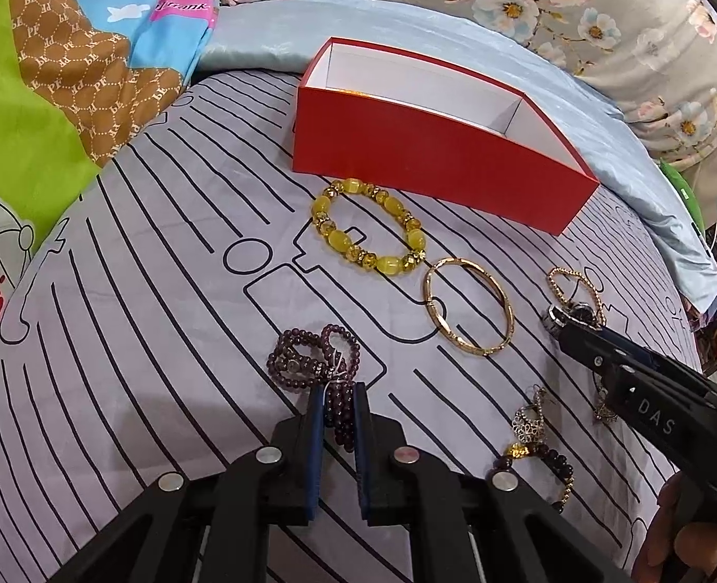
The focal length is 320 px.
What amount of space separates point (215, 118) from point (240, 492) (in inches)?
11.38

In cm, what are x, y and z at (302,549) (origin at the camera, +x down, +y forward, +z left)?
(10.2, 9.5, 2.0)

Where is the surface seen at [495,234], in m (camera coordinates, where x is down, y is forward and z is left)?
(-0.042, 0.215, -0.099)

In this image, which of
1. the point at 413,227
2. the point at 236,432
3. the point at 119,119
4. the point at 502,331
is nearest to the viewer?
the point at 236,432

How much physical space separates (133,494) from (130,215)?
0.527 feet

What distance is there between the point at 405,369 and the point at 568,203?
19.0 cm

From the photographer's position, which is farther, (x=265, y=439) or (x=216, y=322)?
(x=216, y=322)

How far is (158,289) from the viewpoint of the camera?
5.54 inches

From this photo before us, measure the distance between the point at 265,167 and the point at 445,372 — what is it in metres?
0.17

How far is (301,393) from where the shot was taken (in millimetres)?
131

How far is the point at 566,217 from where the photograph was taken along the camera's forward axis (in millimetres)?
219

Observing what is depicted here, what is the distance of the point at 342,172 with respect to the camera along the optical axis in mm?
210

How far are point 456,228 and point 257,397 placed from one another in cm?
16.3

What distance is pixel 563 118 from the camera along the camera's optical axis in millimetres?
392

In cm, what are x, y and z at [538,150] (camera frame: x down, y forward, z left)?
(-14.6, 26.9, -18.6)

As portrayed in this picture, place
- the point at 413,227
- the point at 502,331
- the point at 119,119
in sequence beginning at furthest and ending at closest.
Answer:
the point at 119,119 > the point at 413,227 > the point at 502,331

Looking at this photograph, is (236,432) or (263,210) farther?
(263,210)

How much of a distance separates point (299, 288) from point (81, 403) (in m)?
0.13

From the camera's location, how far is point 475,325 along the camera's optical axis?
0.17 m

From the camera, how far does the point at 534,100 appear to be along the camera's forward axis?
0.39m

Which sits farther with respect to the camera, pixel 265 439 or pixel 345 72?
pixel 345 72

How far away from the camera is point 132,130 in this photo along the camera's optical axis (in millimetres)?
241

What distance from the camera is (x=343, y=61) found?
0.28m
